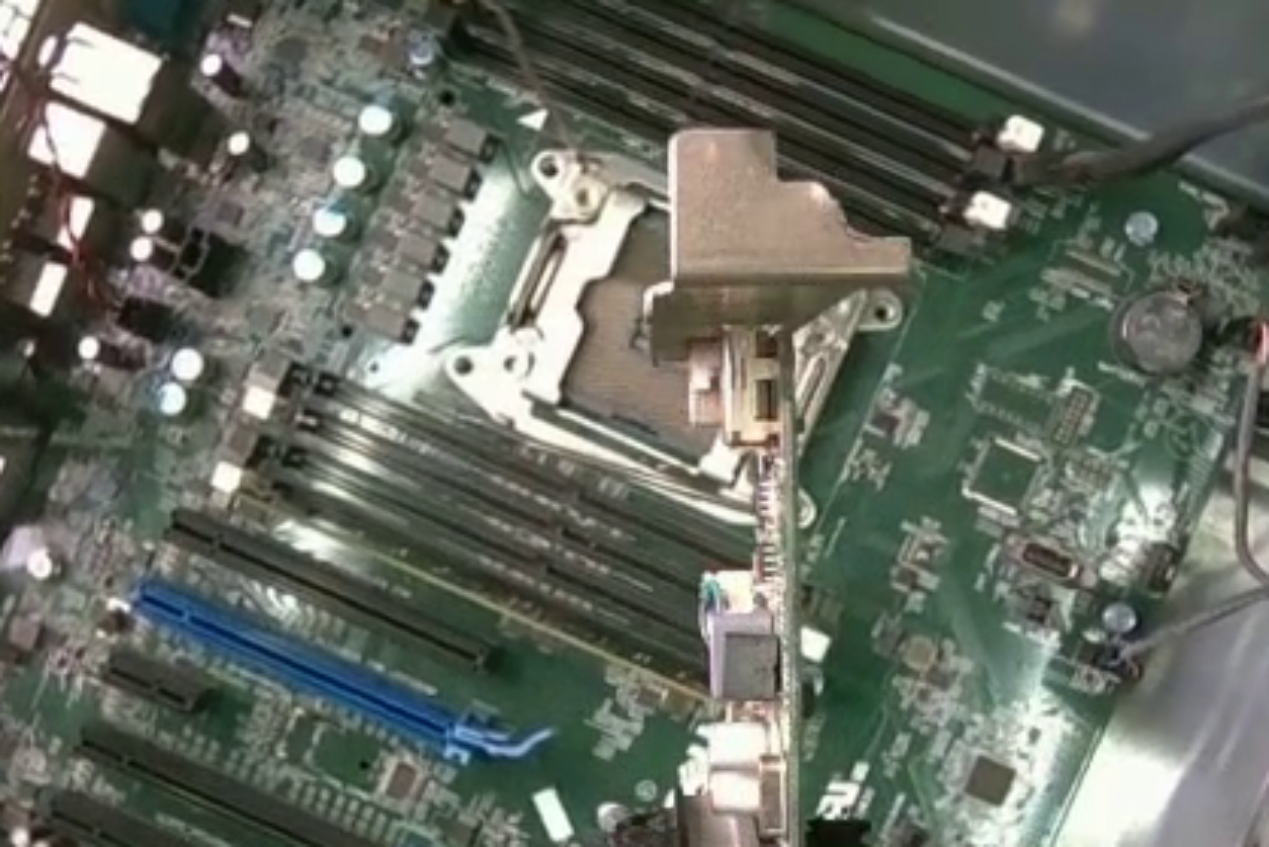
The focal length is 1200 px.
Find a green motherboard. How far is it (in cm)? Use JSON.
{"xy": [302, 481], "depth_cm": 30.6}
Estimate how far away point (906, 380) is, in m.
0.31
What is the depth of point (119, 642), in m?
0.31
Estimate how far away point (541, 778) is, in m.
0.31
